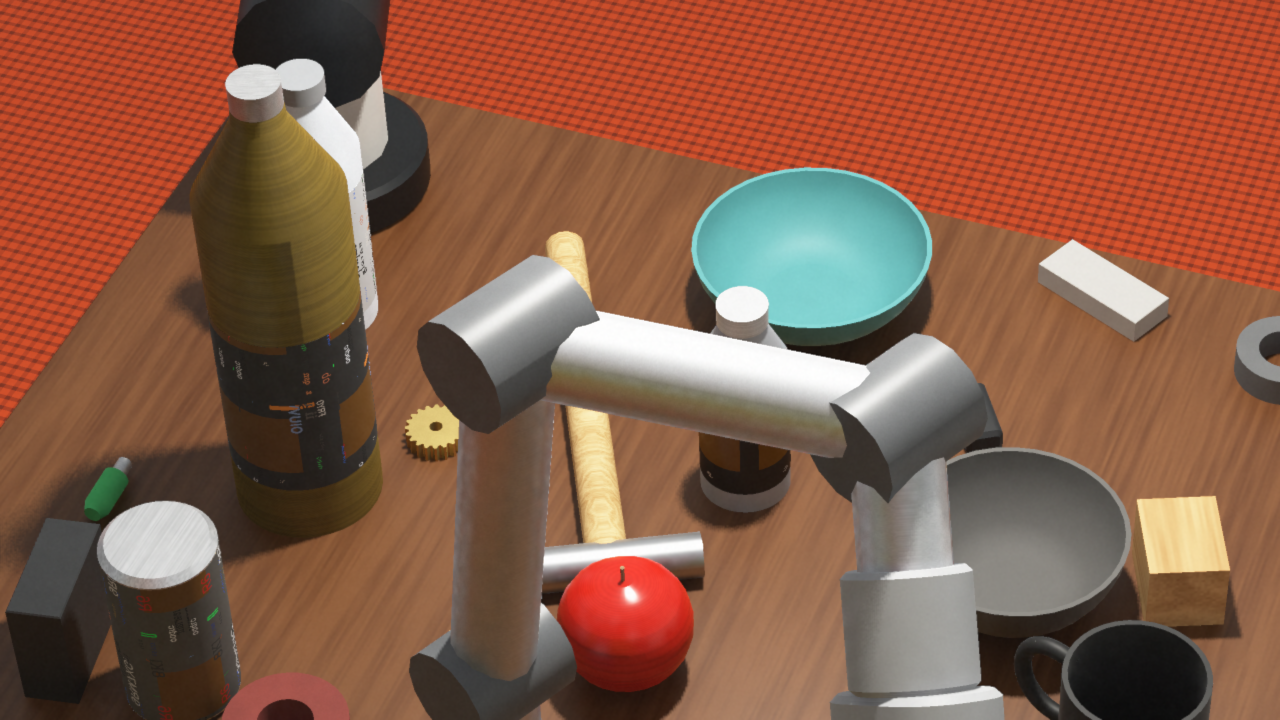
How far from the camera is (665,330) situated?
5.433ft

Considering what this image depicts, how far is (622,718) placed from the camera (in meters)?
1.981

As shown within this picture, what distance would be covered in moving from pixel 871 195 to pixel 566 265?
0.654 feet

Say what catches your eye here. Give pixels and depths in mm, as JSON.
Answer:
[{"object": "bottle", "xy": [286, 317], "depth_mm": 1969}, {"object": "can", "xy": [169, 611], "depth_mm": 1917}]

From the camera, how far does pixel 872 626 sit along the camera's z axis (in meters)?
1.656

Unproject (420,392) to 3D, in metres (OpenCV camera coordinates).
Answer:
(-0.135, 0.020, 2.177)

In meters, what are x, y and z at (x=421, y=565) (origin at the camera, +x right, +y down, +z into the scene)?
(-0.128, 0.120, 2.071)

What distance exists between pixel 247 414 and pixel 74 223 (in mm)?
1512

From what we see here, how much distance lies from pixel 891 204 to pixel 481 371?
26.09 inches

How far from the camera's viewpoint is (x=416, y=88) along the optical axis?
3.631 m

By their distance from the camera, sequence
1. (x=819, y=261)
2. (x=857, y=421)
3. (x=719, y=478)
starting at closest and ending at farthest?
(x=857, y=421) → (x=719, y=478) → (x=819, y=261)

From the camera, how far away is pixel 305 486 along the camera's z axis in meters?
2.061

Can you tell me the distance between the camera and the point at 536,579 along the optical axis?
1.777 meters

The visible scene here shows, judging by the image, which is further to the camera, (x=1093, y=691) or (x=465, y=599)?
(x=1093, y=691)

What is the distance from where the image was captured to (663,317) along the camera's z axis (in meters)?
2.219

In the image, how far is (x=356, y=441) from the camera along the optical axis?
2.060 meters

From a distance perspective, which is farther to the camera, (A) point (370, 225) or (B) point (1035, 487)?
(A) point (370, 225)

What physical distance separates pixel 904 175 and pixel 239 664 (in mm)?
1621
